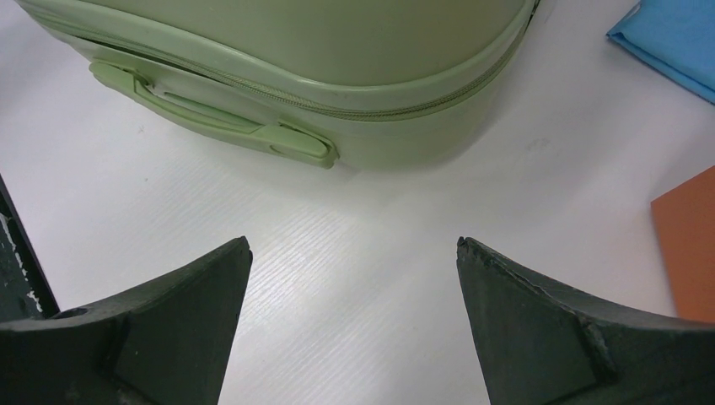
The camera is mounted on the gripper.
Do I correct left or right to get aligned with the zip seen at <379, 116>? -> right
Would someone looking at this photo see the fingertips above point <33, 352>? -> yes
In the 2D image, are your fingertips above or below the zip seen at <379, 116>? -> below
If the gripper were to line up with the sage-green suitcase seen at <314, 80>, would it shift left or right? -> left
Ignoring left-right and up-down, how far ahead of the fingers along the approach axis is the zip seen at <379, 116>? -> 2.9 in
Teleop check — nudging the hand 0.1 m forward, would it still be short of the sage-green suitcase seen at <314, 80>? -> no
